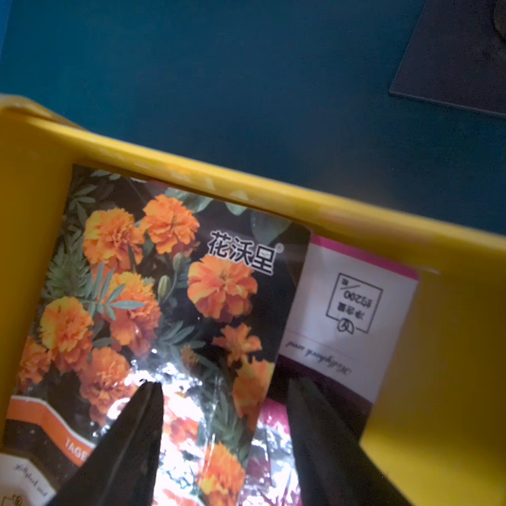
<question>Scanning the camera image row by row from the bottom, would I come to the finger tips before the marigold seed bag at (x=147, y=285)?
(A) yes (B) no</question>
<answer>A</answer>
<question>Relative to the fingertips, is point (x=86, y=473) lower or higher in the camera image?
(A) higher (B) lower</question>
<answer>B</answer>
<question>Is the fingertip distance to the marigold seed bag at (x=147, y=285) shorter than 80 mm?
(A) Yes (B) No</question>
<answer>A</answer>
